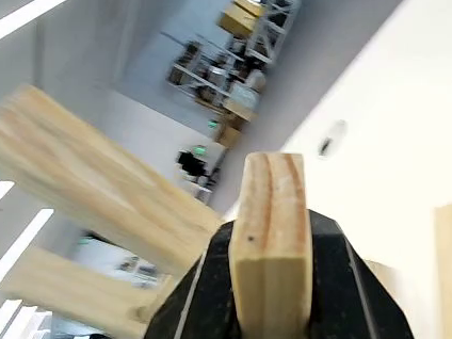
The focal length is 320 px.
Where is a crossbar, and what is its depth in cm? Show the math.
Pixel: (273, 209)
Edges: (233, 297), (311, 297)
Apparent size = 311 - 233 = 78 px
True size ≈ 1.4 cm
Distance = focal length · true size / apparent size = 320 · 1.4 / 78 = 5.7 cm
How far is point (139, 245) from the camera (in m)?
0.150
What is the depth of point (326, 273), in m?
0.065
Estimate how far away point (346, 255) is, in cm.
6.9
